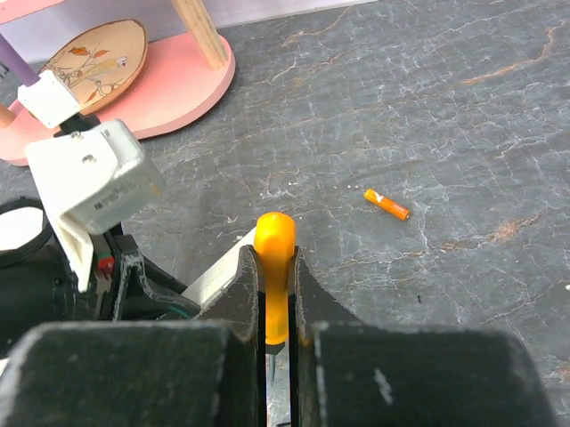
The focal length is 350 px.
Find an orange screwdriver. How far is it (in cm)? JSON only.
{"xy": [274, 233], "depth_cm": 12.6}
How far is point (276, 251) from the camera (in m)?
0.13
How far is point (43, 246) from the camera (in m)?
0.19
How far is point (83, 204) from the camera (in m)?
0.14
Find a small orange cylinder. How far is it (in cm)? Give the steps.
Position in the image: (387, 205)
Edge pixels: (365, 191), (408, 217)
Size in pixels = sqrt((408 - 365)^2 + (217 - 191)^2) = 50 px
Actual size ≈ 4.5 cm
Distance = focal length * actual size / size in pixels = 350 * 4.5 / 50 = 31.5 cm
